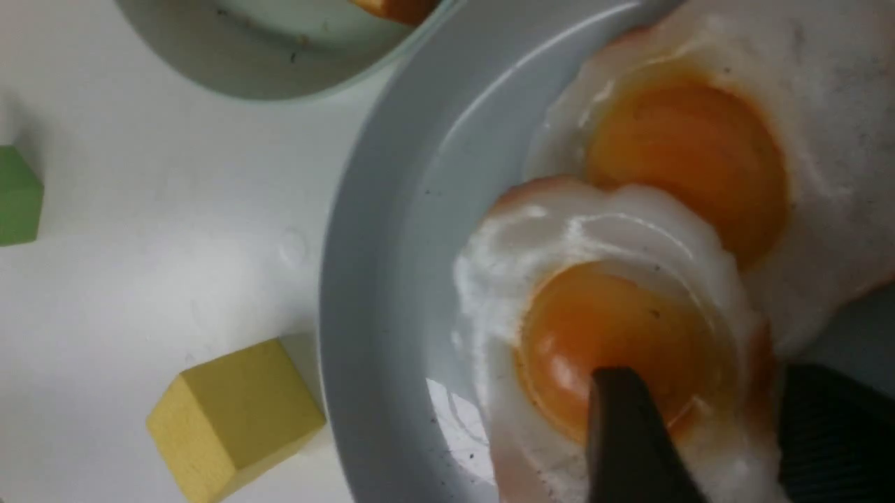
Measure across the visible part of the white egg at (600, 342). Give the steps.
True span ≈ 6.2 cm
Endpoints: (463, 352), (766, 332)
Span in pixels = √((766 − 463)² + (352 − 332)²) = 304 px
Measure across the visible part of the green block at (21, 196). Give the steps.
True span ≈ 4.1 cm
Endpoints: (21, 157), (21, 243)
Span in pixels = 243 − 157 = 86 px
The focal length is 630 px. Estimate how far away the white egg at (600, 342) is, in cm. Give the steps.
Depth = focal length × true span / span in pixels = 630 × 6.2 / 304 = 12.8 cm
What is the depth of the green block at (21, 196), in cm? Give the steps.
Depth = focal length × true span / span in pixels = 630 × 4.1 / 86 = 30.0 cm
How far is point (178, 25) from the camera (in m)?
0.195
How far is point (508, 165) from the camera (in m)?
0.152
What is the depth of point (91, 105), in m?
0.256
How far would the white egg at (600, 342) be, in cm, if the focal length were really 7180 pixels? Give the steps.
Depth = focal length × true span / span in pixels = 7180 × 6.2 / 304 = 146.4 cm
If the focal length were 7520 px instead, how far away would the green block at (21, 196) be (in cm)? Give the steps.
Depth = focal length × true span / span in pixels = 7520 × 4.1 / 86 = 358.5 cm
